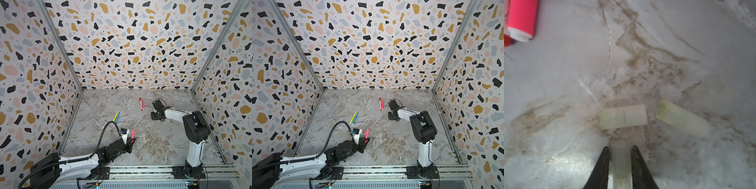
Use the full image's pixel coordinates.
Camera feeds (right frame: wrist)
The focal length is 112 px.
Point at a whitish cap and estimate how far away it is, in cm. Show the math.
Position in the image: (622, 116)
Edges: (599, 119), (646, 114)
Size in the image = √((646 − 599)² + (119 − 114)²) = 47 px
Physical size ≈ 4.1 cm
Distance = focal length × physical size / size in the image = 112 × 4.1 / 47 = 9.8 cm
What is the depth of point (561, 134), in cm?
9.9
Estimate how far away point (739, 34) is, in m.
0.092
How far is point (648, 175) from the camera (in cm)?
6.4
